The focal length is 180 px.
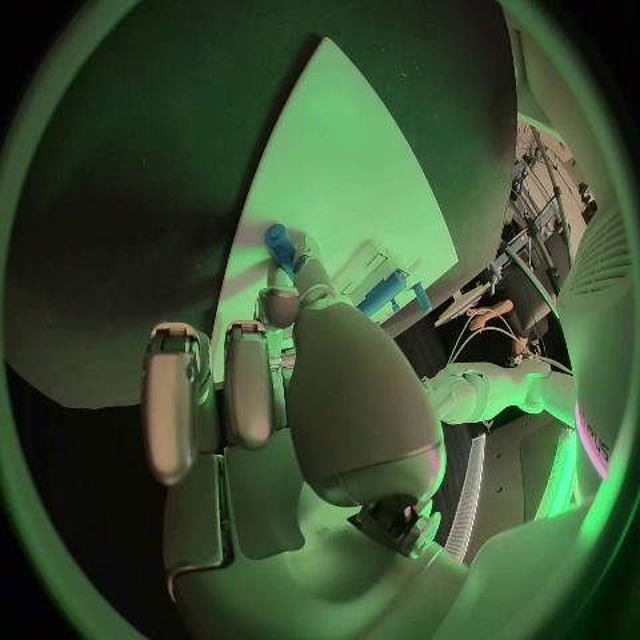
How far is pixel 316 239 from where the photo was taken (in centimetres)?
12.9

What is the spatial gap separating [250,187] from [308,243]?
1.83 inches

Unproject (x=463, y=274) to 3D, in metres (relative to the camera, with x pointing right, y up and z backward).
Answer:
(0.425, 0.103, -0.400)

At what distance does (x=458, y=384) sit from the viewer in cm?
29.8

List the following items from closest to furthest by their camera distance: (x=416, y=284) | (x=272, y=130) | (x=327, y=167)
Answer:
(x=272, y=130)
(x=327, y=167)
(x=416, y=284)

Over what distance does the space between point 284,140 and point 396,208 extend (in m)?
0.10

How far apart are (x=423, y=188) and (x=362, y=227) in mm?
63

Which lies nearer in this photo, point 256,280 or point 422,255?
point 256,280

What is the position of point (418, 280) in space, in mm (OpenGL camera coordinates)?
(170, 50, -262)

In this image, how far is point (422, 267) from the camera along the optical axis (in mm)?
232

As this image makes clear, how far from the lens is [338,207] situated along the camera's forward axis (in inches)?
4.42

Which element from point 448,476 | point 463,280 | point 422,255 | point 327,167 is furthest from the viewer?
point 448,476

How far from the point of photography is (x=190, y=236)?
0.09 m

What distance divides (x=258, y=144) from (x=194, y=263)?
73 millimetres

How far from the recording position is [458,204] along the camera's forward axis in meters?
0.15

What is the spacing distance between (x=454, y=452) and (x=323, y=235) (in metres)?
2.48

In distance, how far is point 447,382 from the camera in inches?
12.71

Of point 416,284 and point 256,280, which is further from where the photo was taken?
point 416,284

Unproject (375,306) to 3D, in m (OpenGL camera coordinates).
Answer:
(0.071, 0.012, -0.201)

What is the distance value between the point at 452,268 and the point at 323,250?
0.35 m

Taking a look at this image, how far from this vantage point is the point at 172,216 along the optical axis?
0.238ft

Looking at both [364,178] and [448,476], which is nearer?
[364,178]

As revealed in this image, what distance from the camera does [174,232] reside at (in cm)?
7.9
